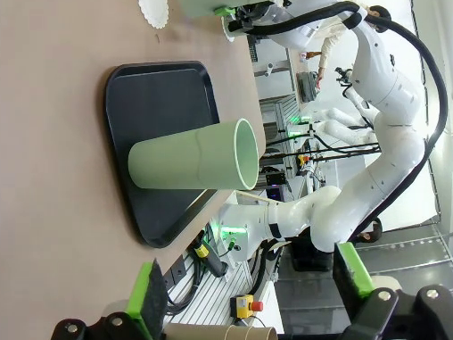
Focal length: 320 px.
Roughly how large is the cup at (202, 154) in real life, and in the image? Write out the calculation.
True span ≈ 16.8 cm
Edge pixels: (129, 154), (258, 154)
Apparent span = 258 − 129 = 129 px
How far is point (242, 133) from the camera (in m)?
0.405
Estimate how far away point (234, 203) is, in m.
1.077
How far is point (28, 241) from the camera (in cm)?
23.6
